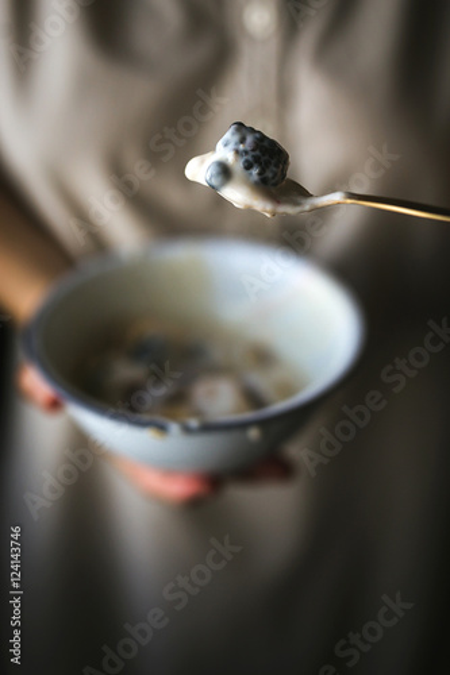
In this image, the depth of the light blue bowl at [200, 301] is roughly 48.6 centimetres.
The picture puts the spot at pixel [403, 508] at a depth of 53.9 centimetres.
The depth of the spot at pixel [270, 471] is 48.0 centimetres.
The distance of the light blue bowl at [200, 301] from the spot at pixel [79, 146] is about 9.1 centimetres.
From where the picture was taken, the spot at pixel [441, 459] is about 53.2 centimetres away.
The estimated depth of the spot at pixel [79, 146] from the camera is 49.6 centimetres.
The real-world distance between the spot at pixel [270, 471] and the spot at pixel [441, 459] is approximately 10.1 centimetres.
